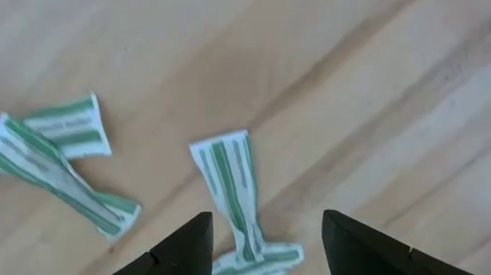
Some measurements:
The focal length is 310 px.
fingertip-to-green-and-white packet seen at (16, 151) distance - 5.4 inches.
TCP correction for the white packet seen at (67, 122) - 3.9 inches to the left / 0.9 inches up.
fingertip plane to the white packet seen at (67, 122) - 2.5 inches.
